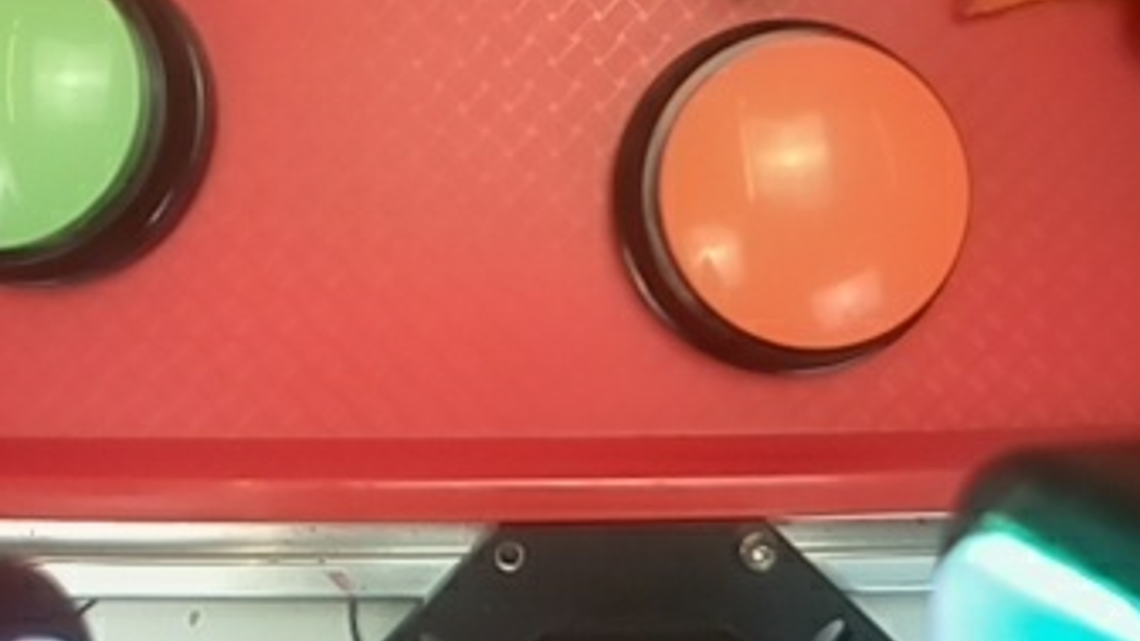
1. Which way, up or down in the image, would the orange button have to slide to end up at the tray located at (x=391, y=381)?
down
2. At a 10 cm opening, is the orange button too wide for the gripper fingers? Return a boolean.
false
3. To get to the orange button in this view, which way must the tray located at (x=391, y=381) slide, left or right?
right
